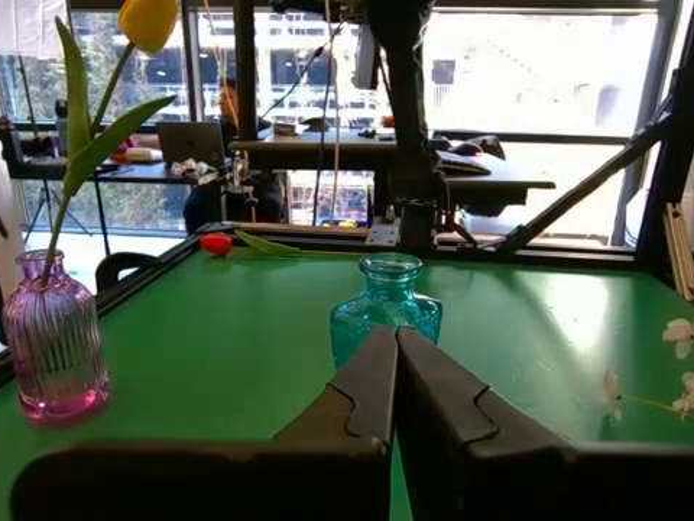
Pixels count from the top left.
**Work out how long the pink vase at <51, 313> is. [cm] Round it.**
13 cm, roughly.

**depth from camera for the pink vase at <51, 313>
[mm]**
It's 342 mm away.

